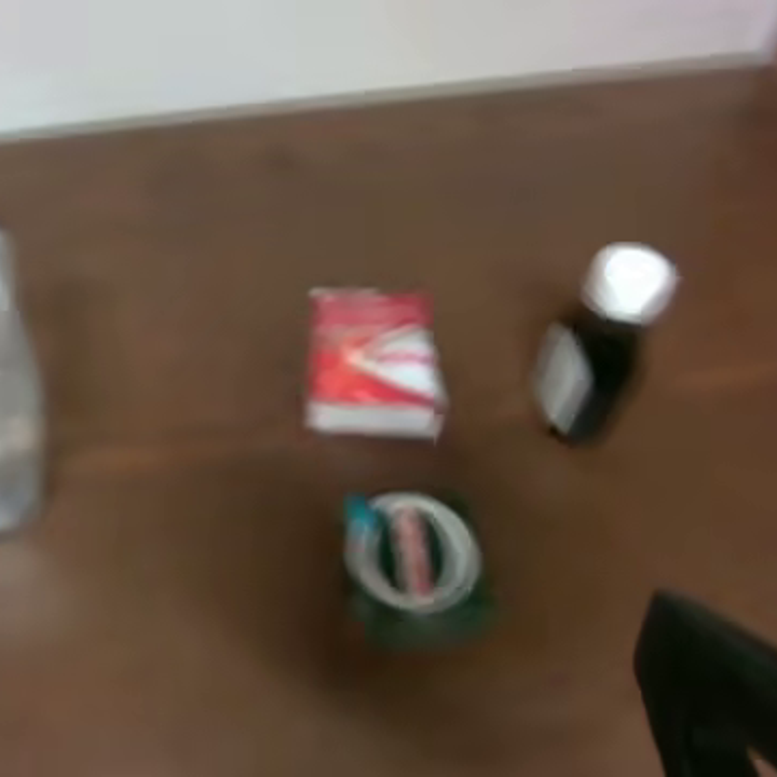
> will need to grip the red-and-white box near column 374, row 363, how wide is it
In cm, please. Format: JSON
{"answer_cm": 6.8}
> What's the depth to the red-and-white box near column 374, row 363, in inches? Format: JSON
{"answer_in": 14.9}
